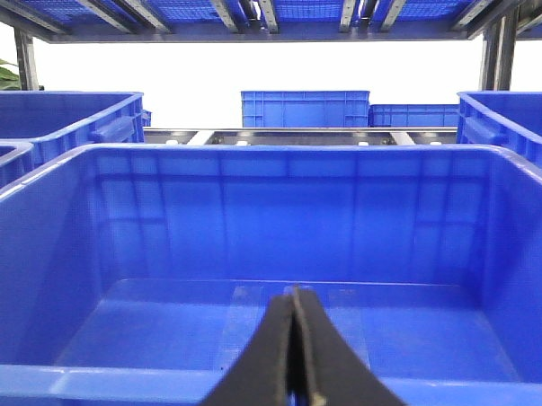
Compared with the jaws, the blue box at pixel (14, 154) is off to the left.
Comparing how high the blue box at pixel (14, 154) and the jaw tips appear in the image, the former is higher.
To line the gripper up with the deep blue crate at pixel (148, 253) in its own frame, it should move 16 cm to the left and 16 cm down.
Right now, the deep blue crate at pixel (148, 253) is 42 cm from the gripper tips.
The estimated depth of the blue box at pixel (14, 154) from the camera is 43 cm.
